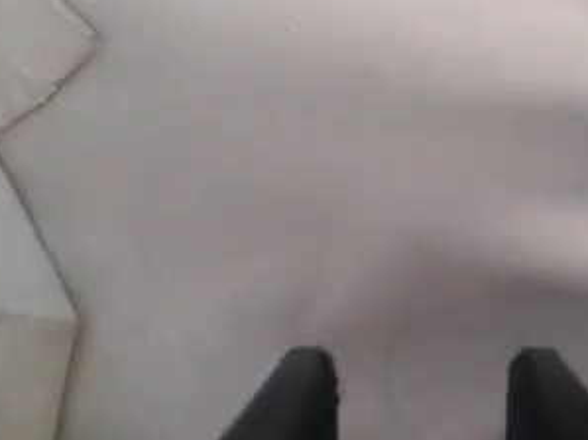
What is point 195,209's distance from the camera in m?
0.267

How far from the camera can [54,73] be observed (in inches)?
11.24

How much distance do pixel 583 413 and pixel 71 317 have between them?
0.191 metres

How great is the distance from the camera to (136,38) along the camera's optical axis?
0.286 m

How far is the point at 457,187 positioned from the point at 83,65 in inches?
4.60

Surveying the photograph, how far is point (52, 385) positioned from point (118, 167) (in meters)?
0.061

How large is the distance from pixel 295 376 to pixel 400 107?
15.6cm

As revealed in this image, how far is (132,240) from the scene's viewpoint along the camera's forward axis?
0.270 meters

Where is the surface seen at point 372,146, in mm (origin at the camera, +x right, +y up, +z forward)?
(21, 20, 255)

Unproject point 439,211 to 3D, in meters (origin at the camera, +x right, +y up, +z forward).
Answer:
(0.037, 0.002, 0.242)

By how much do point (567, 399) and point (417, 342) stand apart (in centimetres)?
13.7

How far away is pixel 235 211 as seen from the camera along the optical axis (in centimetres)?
26.4

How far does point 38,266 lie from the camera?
27.2cm

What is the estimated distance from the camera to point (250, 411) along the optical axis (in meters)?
0.101

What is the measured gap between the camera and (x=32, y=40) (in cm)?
28.8

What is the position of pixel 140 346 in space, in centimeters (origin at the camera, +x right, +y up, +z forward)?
(-3.9, -3.3, 26.2)

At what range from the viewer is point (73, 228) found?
0.275m

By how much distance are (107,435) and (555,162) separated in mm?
133
